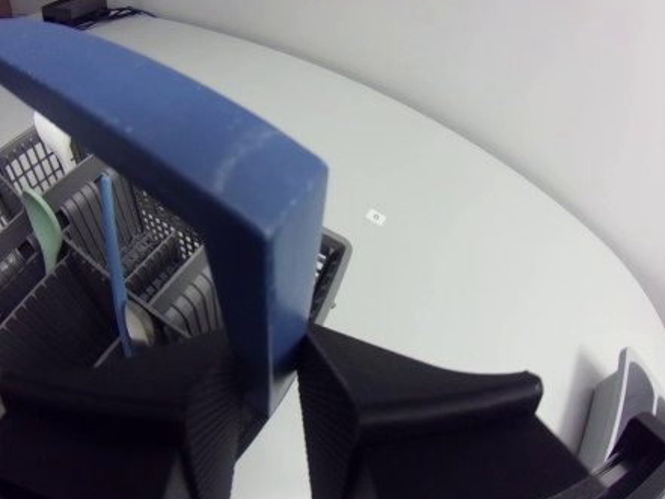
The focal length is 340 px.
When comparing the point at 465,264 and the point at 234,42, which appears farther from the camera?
the point at 234,42

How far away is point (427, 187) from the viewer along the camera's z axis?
0.39 metres

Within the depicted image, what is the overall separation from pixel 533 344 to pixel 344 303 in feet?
0.66

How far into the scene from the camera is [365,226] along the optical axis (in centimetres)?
32.9

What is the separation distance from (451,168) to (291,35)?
0.38 m

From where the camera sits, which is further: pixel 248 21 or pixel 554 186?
pixel 248 21

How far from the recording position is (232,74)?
46.2 cm

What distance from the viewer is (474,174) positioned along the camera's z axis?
0.44 meters

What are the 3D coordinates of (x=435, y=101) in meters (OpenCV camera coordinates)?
(0.174, -0.235, 0.505)

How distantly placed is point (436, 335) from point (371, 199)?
0.15 metres

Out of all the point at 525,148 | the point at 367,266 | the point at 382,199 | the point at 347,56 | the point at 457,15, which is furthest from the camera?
the point at 347,56

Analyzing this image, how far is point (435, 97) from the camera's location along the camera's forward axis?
49.9 cm

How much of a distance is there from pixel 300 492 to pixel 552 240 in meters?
0.42

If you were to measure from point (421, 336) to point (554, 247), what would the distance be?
267mm

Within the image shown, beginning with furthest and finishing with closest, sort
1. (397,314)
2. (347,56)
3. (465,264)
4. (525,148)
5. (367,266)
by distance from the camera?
(347,56) → (525,148) → (465,264) → (367,266) → (397,314)

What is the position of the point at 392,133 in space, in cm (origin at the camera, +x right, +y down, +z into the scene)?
(8.6, -15.7, 44.7)

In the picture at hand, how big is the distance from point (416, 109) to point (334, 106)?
162mm

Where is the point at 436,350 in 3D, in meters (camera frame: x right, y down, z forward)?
(0.088, 0.083, 0.267)

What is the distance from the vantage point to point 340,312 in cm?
26.8

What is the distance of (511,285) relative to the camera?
33.3 cm

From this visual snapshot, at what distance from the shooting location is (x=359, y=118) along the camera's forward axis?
1.480 ft

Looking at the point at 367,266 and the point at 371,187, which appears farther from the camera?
the point at 371,187

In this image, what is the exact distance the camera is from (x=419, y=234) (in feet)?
1.12
